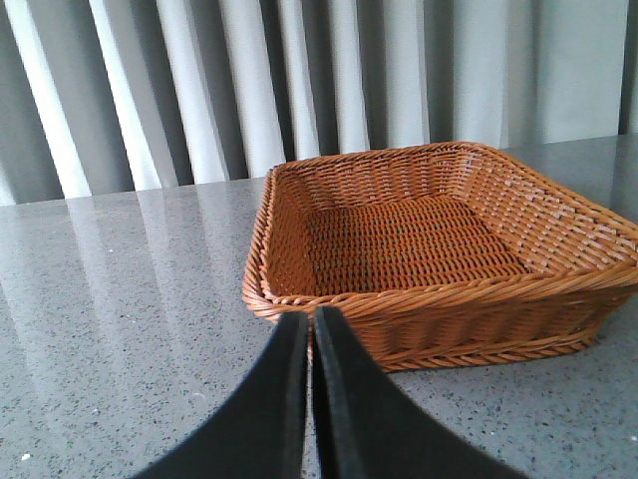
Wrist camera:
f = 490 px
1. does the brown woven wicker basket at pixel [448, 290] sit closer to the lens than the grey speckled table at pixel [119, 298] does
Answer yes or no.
yes
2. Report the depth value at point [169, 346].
35.3 cm
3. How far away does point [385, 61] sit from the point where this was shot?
74.0 cm
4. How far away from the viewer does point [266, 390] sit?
7.7 cm
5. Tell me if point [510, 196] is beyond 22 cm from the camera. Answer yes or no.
yes
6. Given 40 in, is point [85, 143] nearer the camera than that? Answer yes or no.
yes
